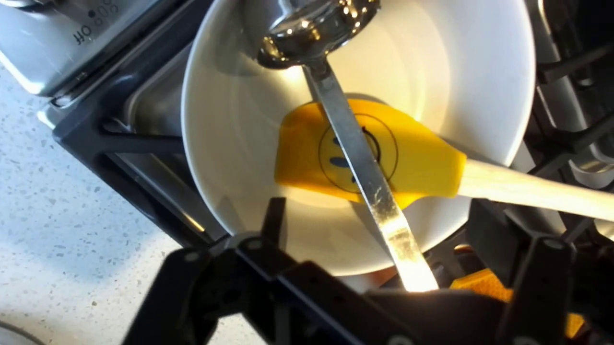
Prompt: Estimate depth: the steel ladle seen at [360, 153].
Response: Depth: 20 centimetres.

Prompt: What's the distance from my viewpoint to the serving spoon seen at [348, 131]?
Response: About 20 centimetres.

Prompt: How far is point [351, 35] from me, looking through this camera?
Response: Depth: 19 centimetres.

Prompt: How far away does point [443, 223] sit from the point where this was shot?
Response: It's roughly 21 centimetres from the lens.

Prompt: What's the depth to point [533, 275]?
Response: 9 centimetres from the camera.

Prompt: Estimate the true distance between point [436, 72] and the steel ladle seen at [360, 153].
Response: It comes to 7 centimetres.

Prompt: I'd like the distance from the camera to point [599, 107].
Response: 33 centimetres from the camera.

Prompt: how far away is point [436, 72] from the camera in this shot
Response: 22 centimetres or so.

